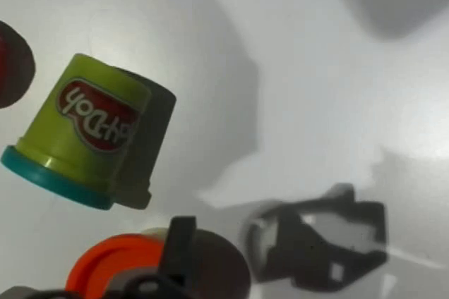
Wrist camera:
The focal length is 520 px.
[request] Measure the width of the green can at x=69, y=153 from the image.
[reply] 39 mm.
[request] How much does the green can at x=69, y=153 measure along its longest side?
[reply] 56 mm.
[request] Could you estimate how far the green can at x=69, y=153 is from the camera?
[reply] 209 mm.
